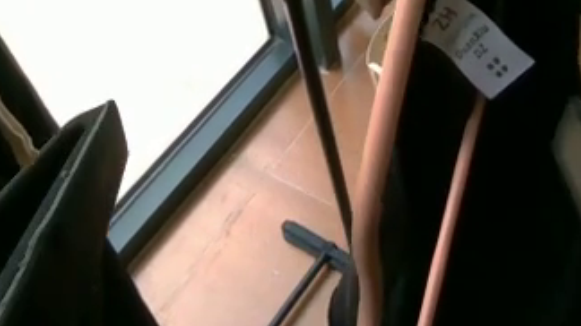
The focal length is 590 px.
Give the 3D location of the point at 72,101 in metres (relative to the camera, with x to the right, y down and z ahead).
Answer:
(-0.444, -0.128, 1.183)

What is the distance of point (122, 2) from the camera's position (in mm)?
1161

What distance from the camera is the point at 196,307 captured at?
4.069ft

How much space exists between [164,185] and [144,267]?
19.6 cm

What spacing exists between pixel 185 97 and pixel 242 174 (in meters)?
0.236

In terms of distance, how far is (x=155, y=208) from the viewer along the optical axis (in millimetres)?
1345

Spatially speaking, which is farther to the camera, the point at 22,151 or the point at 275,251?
the point at 275,251

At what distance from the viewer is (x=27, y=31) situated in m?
1.038

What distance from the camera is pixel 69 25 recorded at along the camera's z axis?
1.095 meters

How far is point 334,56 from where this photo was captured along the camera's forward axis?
1531 mm

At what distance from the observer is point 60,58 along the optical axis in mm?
1116

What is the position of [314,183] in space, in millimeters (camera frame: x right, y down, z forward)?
(56, 45, 1362)

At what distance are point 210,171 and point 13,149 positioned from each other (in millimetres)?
1084

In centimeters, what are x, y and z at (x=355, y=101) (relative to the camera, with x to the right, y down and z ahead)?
(16.7, -16.2, 148.5)

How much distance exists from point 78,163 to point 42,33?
1.041 meters

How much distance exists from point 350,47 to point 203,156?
0.521 metres

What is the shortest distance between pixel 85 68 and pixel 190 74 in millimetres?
290

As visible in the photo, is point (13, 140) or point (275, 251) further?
point (275, 251)

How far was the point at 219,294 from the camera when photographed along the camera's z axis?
4.089 feet

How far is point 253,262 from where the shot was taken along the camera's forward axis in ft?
4.180

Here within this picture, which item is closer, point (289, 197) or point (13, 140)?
point (13, 140)
